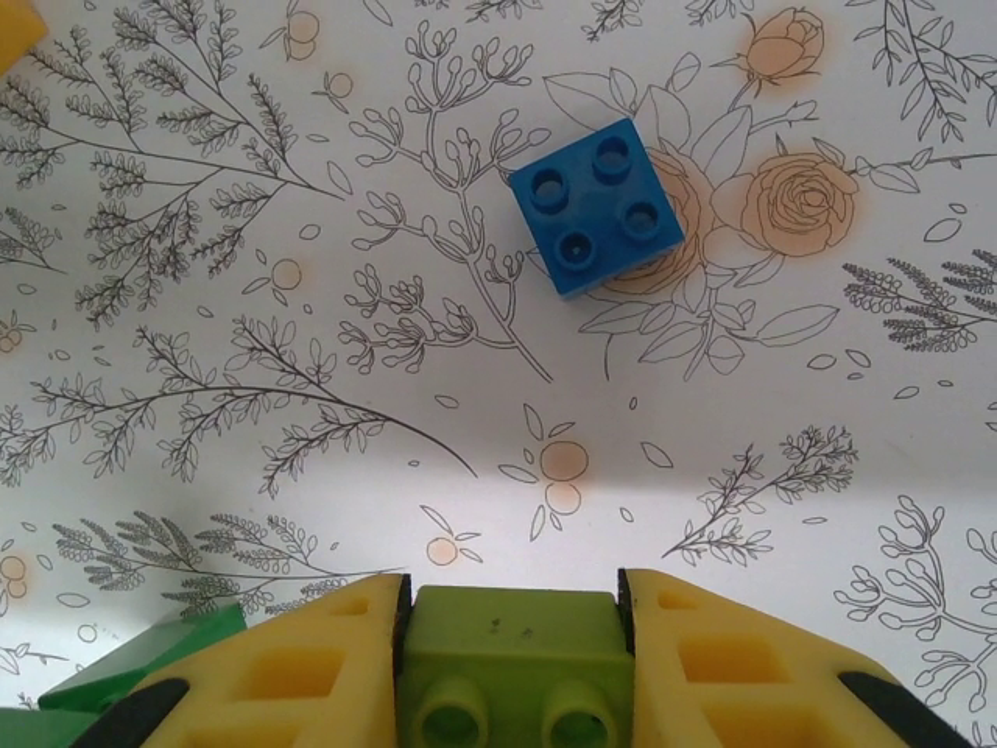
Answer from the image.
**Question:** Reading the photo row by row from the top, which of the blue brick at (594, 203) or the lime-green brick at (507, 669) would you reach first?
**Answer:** The blue brick

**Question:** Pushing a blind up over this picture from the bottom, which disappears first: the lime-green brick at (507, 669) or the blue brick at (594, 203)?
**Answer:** The lime-green brick

